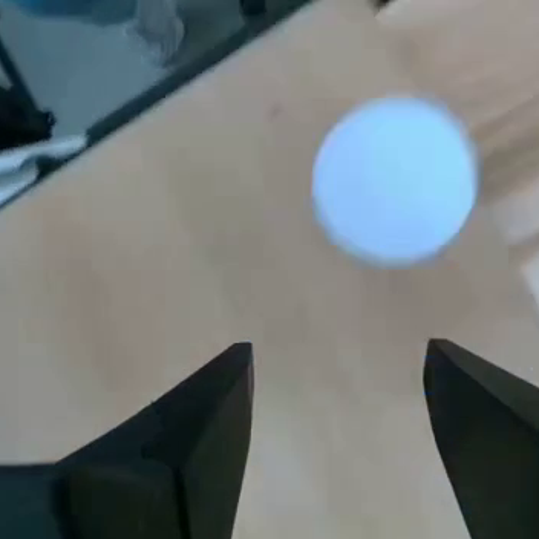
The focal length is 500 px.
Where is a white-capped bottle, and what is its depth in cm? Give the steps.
Pixel: (394, 182)
Edges: (395, 98), (395, 265)
Size in the image = 265 − 98 = 167 px
True size ≈ 2.7 cm
Distance = focal length × true size / size in the image = 500 × 2.7 / 167 = 8.1 cm
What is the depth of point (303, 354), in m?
0.148
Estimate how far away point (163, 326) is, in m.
0.153
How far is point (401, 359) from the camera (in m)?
0.144
